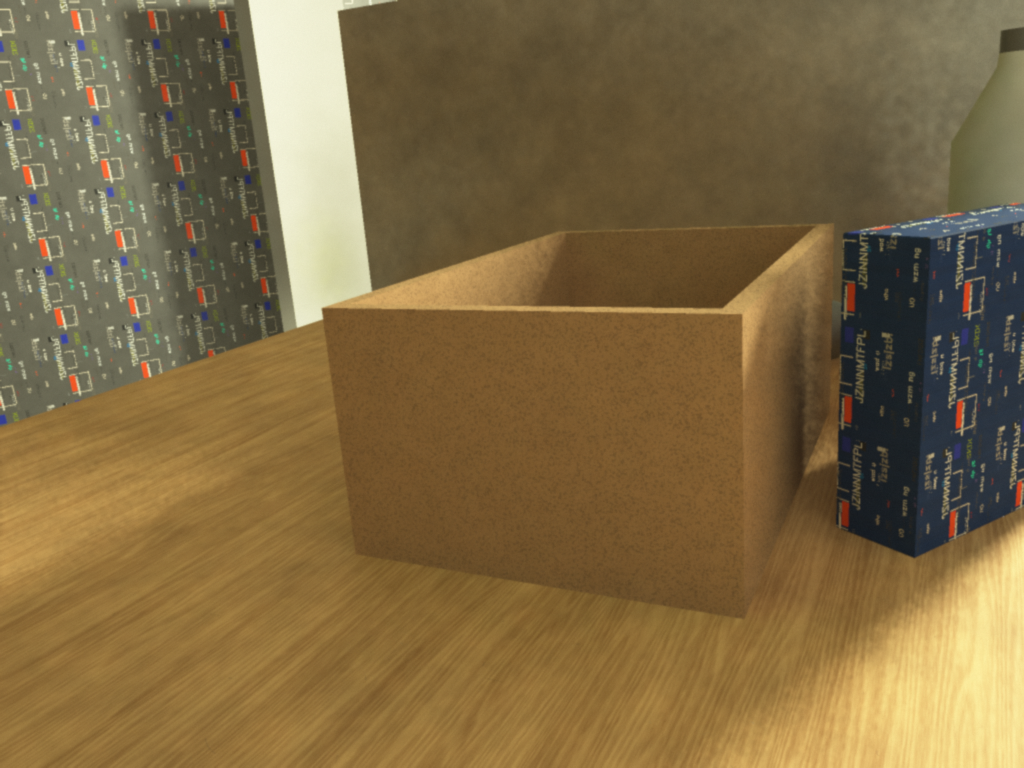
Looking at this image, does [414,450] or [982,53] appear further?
[982,53]

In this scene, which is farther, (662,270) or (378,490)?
(662,270)

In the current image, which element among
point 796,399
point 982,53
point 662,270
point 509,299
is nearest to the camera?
point 796,399

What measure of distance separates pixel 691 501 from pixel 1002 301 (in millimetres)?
231

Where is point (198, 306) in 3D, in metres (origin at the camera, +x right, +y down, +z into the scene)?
(-1.210, -0.299, 3.363)

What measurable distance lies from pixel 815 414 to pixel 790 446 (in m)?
0.128

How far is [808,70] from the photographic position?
116.2cm

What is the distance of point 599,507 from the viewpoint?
497 millimetres

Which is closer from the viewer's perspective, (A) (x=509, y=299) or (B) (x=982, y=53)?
(A) (x=509, y=299)

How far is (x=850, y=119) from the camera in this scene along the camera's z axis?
3.792 feet

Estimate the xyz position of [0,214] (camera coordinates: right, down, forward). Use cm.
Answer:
(-174.2, -57.7, 296.6)

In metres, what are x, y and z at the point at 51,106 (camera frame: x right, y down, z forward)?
(-1.578, -0.951, 2.984)

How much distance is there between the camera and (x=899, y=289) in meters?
0.496

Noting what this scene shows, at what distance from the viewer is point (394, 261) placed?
5.067 feet

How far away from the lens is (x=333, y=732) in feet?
1.347

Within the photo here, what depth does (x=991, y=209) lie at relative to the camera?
57.4 cm

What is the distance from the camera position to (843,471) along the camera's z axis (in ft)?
1.831

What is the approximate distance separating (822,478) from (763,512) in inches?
6.41

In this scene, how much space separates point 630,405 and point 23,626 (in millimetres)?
391

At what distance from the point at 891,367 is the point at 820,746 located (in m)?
0.232

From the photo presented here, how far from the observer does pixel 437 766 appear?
382 mm

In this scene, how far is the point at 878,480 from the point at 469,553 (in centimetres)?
25.7

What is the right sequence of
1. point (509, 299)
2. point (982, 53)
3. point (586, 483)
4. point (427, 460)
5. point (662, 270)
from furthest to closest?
point (982, 53) > point (662, 270) > point (509, 299) > point (427, 460) > point (586, 483)
